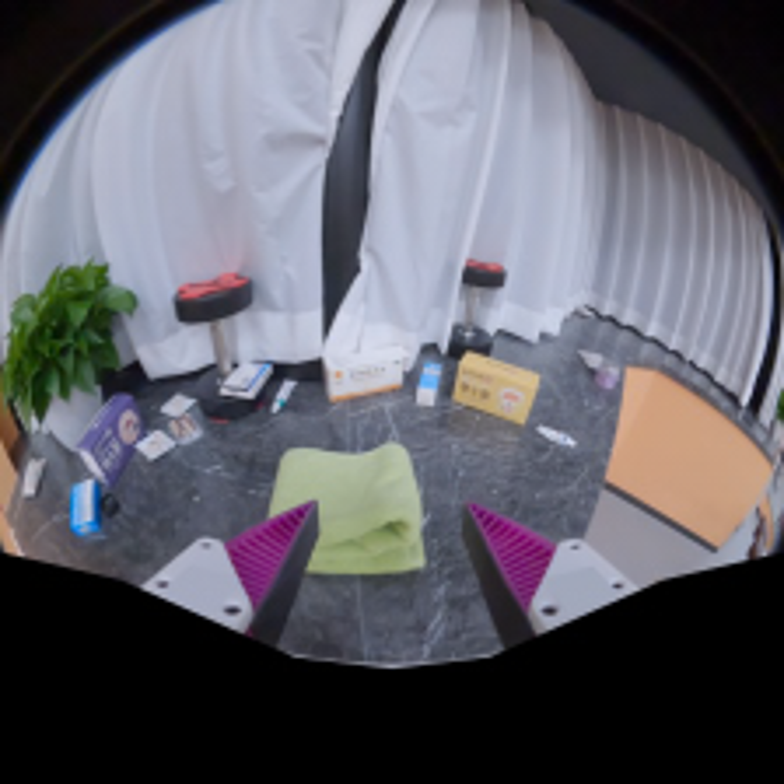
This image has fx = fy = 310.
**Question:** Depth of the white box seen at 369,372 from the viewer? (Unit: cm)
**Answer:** It's 64.2 centimeters away.

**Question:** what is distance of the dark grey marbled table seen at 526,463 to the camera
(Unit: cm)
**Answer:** About 51.8 centimeters from the camera.

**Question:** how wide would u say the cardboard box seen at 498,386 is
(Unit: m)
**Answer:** Approximately 0.111 meters.

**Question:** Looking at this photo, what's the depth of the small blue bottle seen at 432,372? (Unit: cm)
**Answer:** Its depth is about 68.5 centimeters.

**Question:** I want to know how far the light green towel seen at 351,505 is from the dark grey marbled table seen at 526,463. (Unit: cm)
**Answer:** They're about 33.5 centimeters apart.

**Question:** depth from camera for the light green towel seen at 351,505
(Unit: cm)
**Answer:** Approximately 36.8 centimeters.

